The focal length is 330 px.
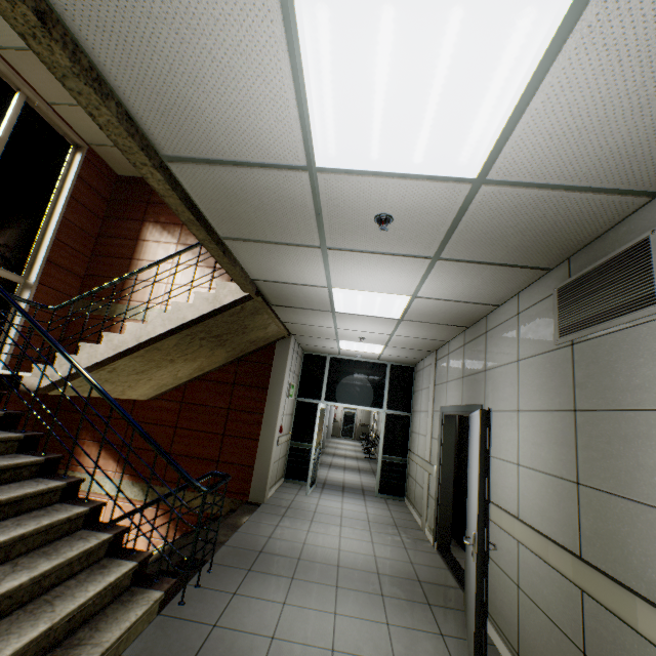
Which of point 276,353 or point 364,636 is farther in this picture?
point 276,353

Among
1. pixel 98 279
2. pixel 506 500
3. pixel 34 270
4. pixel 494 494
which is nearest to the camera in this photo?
pixel 506 500

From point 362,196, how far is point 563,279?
1819 millimetres

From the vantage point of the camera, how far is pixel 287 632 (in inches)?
110

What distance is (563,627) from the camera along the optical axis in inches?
87.4

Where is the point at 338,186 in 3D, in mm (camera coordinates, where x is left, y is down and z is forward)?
(-70, -929, 2146)

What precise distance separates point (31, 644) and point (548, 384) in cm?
388

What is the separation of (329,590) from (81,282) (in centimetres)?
796

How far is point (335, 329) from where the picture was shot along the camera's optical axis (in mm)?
6055

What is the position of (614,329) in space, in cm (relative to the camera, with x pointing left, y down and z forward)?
(-182, 1, 208)

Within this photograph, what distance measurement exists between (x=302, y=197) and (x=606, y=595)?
3.02 metres

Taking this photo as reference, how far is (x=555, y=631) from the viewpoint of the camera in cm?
229

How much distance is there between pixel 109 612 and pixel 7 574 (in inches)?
29.7

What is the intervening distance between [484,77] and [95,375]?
17.5 feet

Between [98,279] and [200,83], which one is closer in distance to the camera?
[200,83]

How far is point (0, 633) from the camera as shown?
1.92m

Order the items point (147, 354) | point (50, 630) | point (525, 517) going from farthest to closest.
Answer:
point (147, 354) > point (525, 517) > point (50, 630)

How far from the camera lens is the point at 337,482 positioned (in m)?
8.88

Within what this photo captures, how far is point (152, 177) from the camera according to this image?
219cm

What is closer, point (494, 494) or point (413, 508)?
point (494, 494)

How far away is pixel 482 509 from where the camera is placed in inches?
102

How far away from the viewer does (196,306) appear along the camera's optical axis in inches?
171

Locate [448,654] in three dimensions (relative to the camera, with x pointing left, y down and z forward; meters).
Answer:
(-1.03, 2.79, 2.80)
